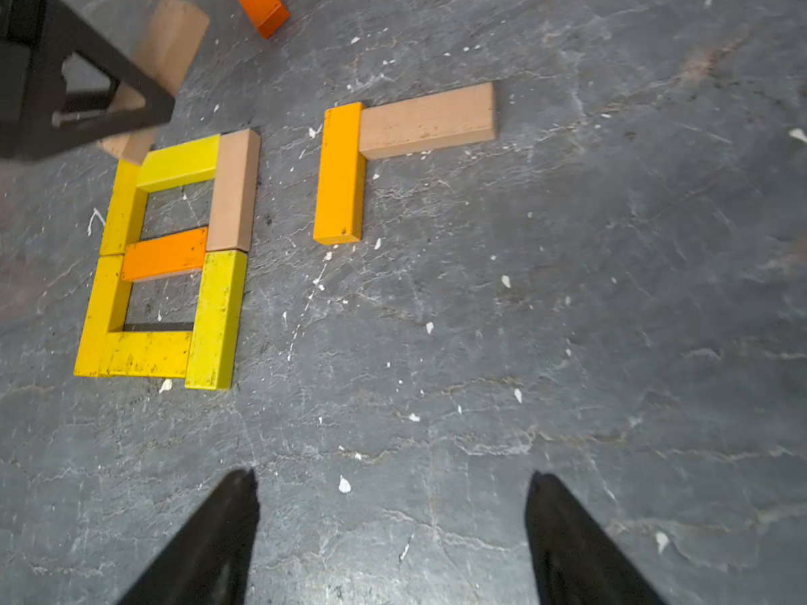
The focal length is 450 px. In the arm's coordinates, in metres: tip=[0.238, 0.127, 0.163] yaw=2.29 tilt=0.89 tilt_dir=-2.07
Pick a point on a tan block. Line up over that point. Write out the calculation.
Tan block: pixel (173, 36)
Where the gripper would land: (520, 446)
Offset right in the image ≈ -0.143 m
Offset up in the image ≈ 0.188 m
Image right, in the arm's axes = (cos(yaw), sin(yaw)) = (cos(2.29), sin(2.29)) = (-0.659, 0.752)
Image up, in the arm's axes = (-sin(yaw), cos(yaw)) = (-0.752, -0.659)
Move = offset right × image right + offset up × image up = -0.143 × (-0.659, 0.752) + 0.188 × (-0.752, -0.659) = (-0.047, -0.231) m
New position = tip + move = (0.238, 0.127) + (-0.047, -0.231) = (0.191, -0.104) m
Distance to move = √((-0.047)² + (-0.231)²) = 0.236 m
Already lined up (within 0.02 m)? 0.236 ≥ 0.02, so no
